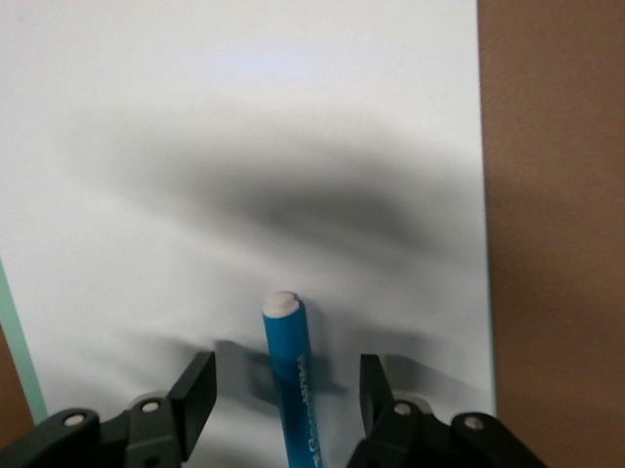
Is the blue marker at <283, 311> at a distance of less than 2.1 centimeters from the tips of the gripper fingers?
No
